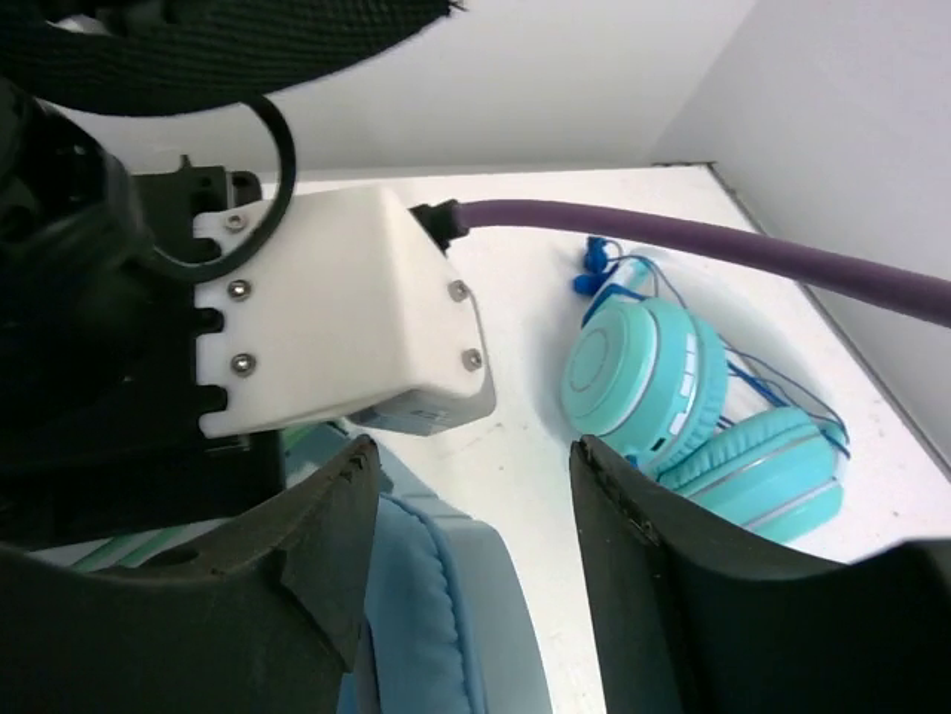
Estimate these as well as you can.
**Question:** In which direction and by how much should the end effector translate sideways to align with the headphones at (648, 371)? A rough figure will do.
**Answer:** 76 millimetres right, approximately.

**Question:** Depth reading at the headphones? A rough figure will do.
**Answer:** 257 millimetres or so.

